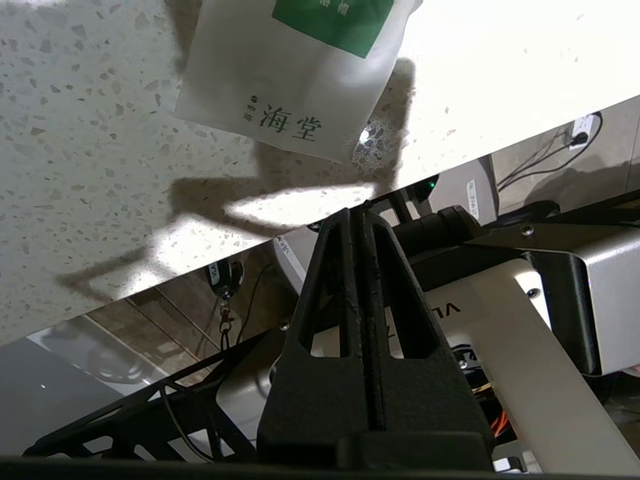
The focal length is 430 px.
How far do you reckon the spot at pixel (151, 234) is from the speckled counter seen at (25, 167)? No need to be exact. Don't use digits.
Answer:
two inches
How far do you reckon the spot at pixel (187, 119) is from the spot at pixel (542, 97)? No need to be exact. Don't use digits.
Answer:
five inches
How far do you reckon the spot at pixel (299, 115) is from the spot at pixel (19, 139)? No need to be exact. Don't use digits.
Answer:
four inches
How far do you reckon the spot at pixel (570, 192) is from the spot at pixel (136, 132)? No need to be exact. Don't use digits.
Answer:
sixty-eight inches
